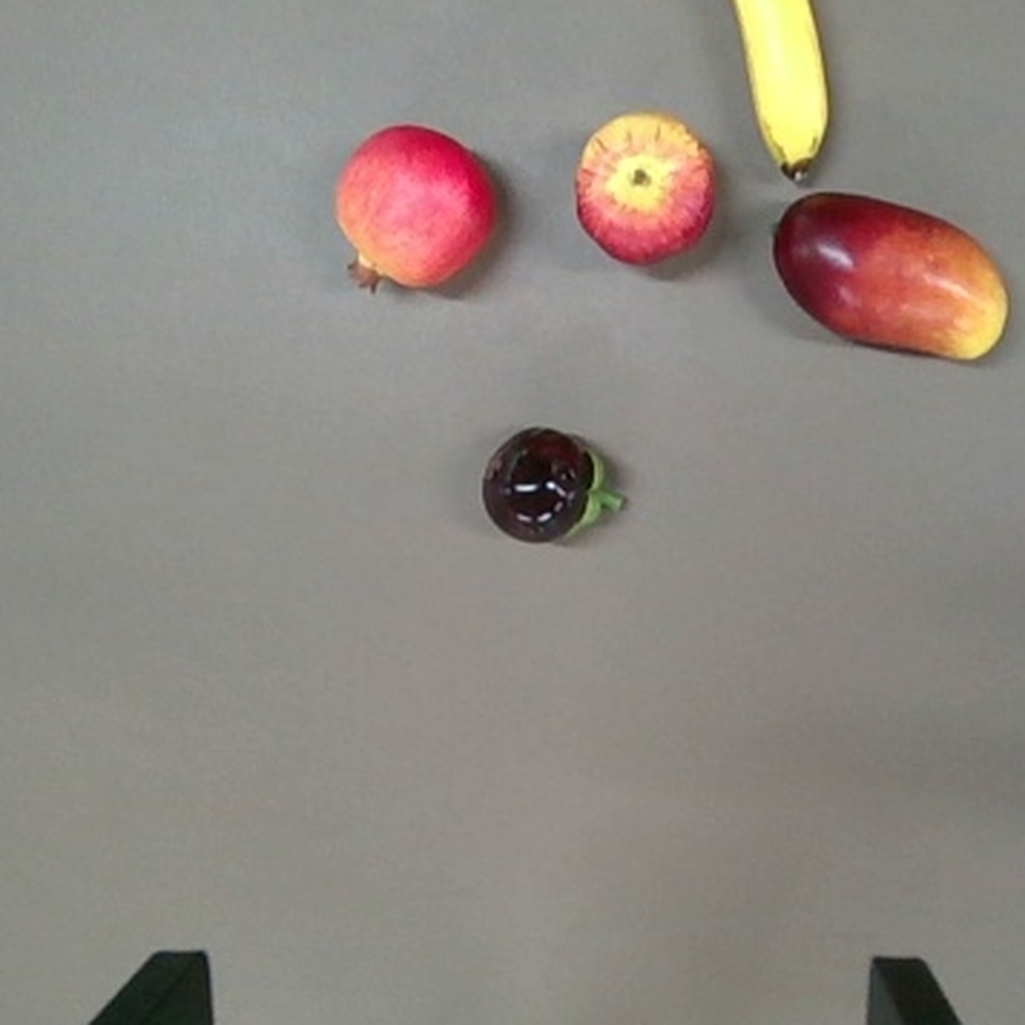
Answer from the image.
Prompt: Before the grasp: does the larger plain red round fruit at (417, 202) fit within a 0.19 m grip aperture? (Y/N)
Response: Y

Prompt: What does the apple at (647, 167) measure across? Round it.
Response: 0.07 m

Prompt: If I'm looking through this camera, how far away is the apple at (647, 167)? Round it.
Response: 0.53 m

